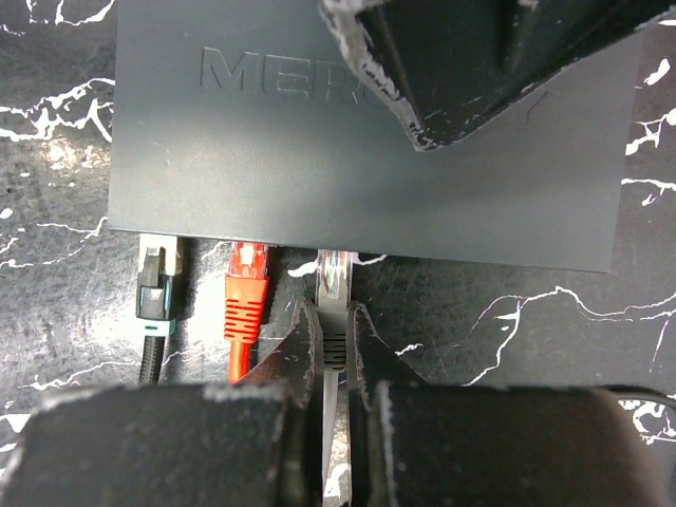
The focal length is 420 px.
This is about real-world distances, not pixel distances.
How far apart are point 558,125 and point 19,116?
0.587 ft

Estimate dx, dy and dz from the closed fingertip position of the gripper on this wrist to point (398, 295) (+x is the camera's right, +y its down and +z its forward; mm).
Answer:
(23, -5, 6)

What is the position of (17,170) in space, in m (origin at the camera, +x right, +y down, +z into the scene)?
(-0.113, -0.030, 0.142)

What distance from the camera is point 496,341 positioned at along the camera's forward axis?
15.9 centimetres

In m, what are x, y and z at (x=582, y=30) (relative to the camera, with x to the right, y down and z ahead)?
(0.040, -0.038, 0.068)

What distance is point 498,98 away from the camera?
0.296 feet

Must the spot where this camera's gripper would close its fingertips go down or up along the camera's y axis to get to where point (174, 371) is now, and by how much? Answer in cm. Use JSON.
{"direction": "down", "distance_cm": 2.2}

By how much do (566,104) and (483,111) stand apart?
0.052m

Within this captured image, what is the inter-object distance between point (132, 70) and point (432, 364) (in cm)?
14.0

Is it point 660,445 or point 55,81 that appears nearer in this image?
point 660,445

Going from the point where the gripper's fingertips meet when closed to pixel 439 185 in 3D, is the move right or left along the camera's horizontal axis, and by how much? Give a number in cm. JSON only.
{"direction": "right", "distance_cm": 3.2}

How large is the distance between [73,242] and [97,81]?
57 mm

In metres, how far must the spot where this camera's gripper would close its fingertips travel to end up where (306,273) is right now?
0.018

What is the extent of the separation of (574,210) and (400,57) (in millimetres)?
94

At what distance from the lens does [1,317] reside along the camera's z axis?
14.6 cm

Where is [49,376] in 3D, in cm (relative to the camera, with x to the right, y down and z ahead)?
(-10.7, 4.3, 14.9)

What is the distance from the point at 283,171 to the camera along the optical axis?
12.3 centimetres

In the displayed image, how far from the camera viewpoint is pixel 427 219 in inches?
5.03

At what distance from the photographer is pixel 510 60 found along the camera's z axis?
7.4cm

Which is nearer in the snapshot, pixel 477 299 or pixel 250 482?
pixel 250 482

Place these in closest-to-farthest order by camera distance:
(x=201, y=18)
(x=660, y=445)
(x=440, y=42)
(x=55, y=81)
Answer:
(x=660, y=445)
(x=440, y=42)
(x=201, y=18)
(x=55, y=81)

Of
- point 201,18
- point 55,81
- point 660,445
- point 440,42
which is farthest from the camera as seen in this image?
point 55,81

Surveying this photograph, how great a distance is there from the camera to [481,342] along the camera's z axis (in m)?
0.159

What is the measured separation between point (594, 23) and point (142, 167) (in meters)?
0.114

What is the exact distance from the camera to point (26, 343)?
0.147 metres

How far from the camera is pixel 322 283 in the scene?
0.138 metres

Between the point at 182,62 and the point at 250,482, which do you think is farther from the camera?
the point at 182,62
